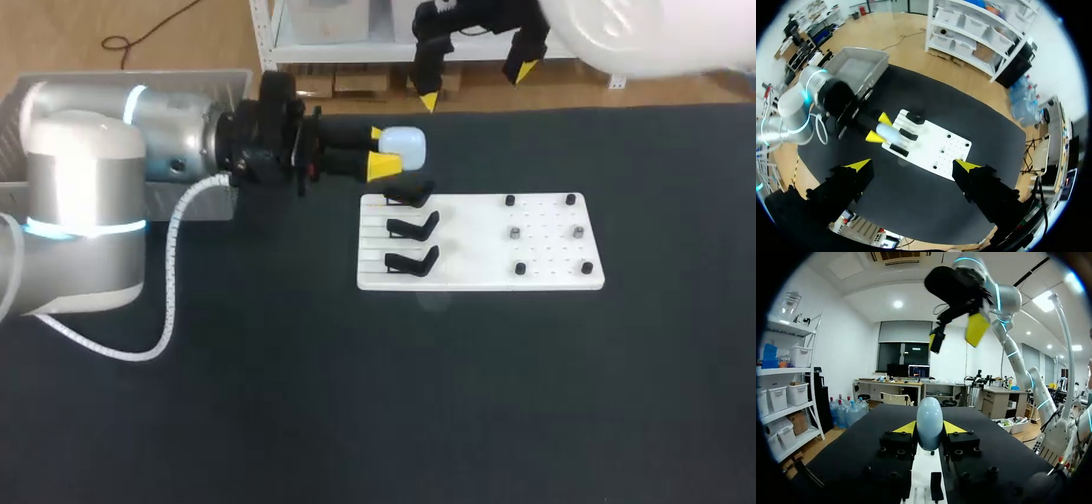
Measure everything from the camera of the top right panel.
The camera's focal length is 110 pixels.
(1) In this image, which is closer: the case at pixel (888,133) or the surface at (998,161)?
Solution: the case at pixel (888,133)
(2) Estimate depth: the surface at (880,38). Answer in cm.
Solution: about 161.7 centimetres
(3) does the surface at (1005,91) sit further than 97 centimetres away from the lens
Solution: yep
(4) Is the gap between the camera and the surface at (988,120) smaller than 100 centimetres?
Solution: yep
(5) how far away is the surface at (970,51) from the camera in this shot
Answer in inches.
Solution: about 45.2 inches
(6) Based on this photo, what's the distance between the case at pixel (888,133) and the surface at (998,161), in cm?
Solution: about 46.6 centimetres
